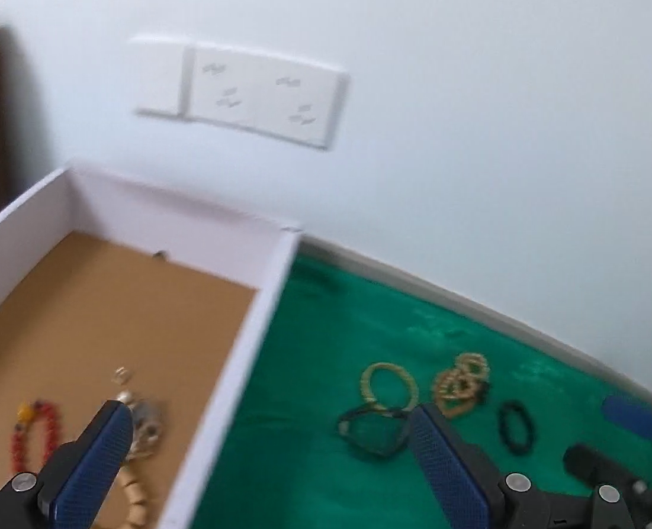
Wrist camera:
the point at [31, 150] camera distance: 17 inches
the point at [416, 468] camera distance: 13 inches
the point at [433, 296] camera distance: 18 inches
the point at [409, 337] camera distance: 17 inches
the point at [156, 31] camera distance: 13 inches
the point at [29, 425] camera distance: 9 inches
